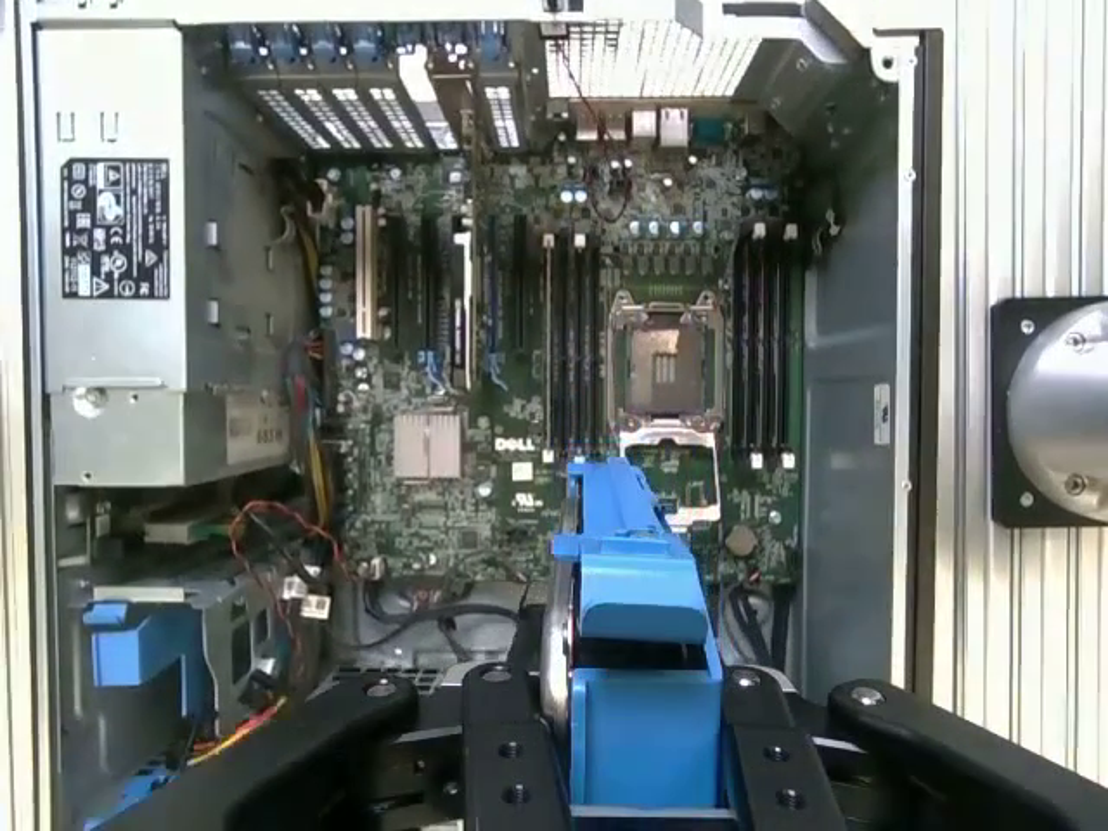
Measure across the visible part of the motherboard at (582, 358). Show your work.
Actual size ≈ 31.3 cm
Edges: (332, 369), (801, 350)
Size in pixels = √((801 − 332)² + (369 − 350)²) = 469 px
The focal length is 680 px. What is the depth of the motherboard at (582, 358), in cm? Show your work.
Depth = focal length × actual size ÷ size in pixels = 680 × 31.3 ÷ 469 = 45.4 cm
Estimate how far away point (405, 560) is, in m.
0.461
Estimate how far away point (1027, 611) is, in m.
0.477
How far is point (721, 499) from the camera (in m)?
0.455
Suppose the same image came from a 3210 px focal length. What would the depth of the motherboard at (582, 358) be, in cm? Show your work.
Depth = focal length × actual size ÷ size in pixels = 3210 × 31.3 ÷ 469 = 214.2 cm
